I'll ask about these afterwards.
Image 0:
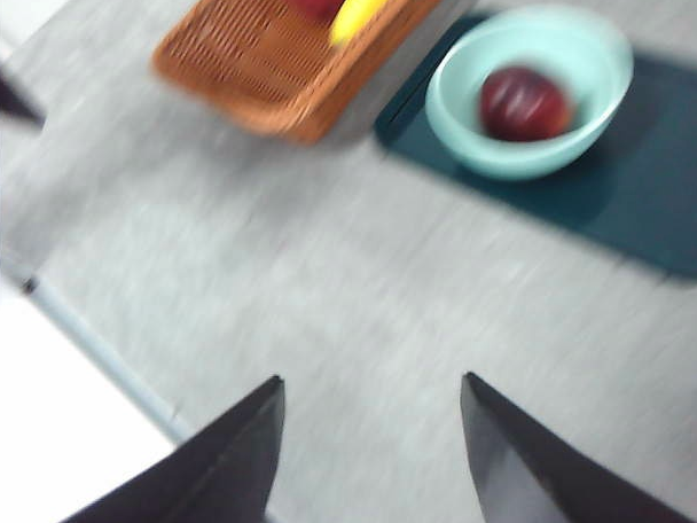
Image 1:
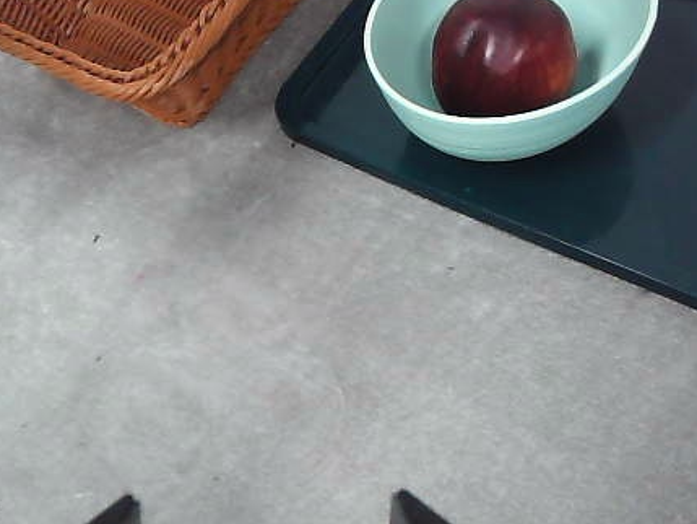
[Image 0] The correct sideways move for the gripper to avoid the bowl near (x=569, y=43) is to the left.
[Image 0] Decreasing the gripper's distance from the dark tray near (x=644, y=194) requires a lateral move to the right.
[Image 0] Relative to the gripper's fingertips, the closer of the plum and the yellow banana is the plum.
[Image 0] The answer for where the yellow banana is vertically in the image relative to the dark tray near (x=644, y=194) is up.
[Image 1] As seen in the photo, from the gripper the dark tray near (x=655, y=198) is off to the right.
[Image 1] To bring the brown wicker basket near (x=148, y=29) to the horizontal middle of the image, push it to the right.
